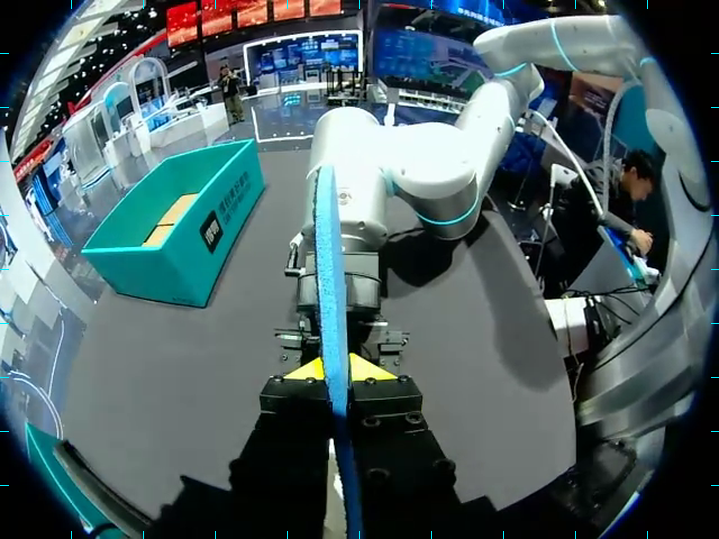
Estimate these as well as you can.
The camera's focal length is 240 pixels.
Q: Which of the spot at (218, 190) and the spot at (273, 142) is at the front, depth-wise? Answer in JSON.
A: {"value": "spot at (218, 190)"}
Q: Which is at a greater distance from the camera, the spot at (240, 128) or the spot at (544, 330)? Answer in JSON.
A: {"value": "spot at (240, 128)"}
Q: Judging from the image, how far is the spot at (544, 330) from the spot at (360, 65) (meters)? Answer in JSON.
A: {"value_m": 5.968}
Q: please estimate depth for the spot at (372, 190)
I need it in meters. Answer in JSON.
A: {"value_m": 0.235}
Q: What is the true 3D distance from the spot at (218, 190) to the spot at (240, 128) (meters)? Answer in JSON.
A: {"value_m": 4.469}
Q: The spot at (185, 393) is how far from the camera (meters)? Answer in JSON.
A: {"value_m": 0.242}
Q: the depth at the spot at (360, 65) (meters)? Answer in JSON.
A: {"value_m": 3.940}
